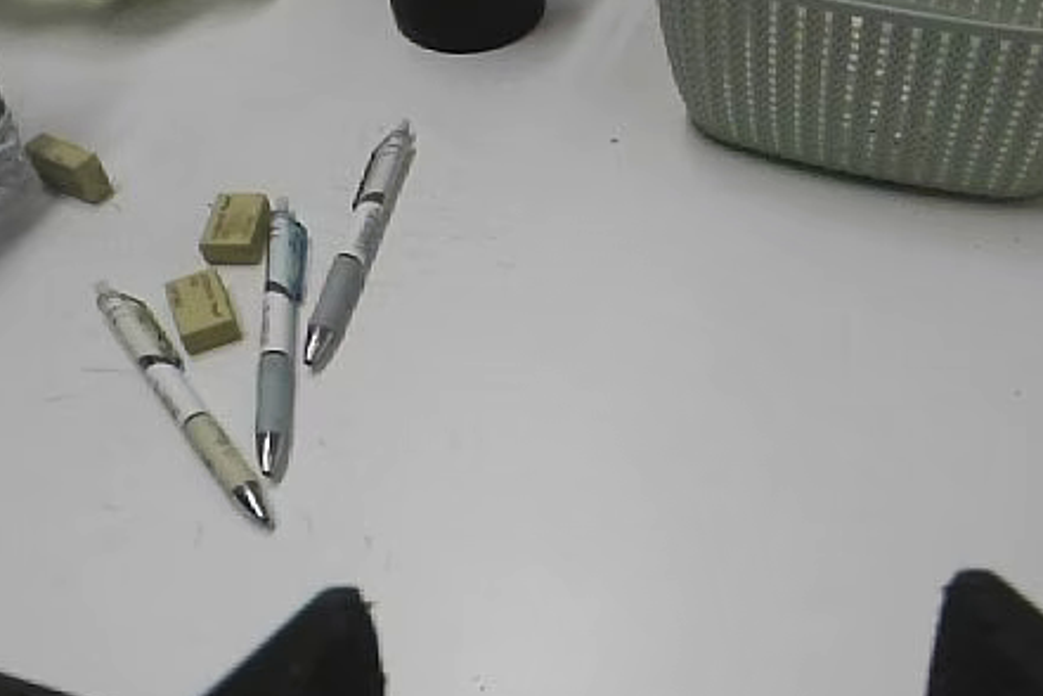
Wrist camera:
**What does the tan eraser at pixel 202,308 measure across? In inches, please. Tell me briefly.**
The tan eraser at pixel 202,308: about 0.9 inches.

**Find the distance between the basket at pixel 899,39 and the grey pen at pixel 391,162. In inches, please. Tell me briefly.**
My estimate is 8.8 inches.

**What's the distance from my viewpoint to the basket? In inches, please. Tell me briefly.**
It's roughly 17.2 inches from the lens.

**Guess how far the grey pen at pixel 391,162 is from the lens. In inches, please. Tell me briefly.**
20.1 inches.

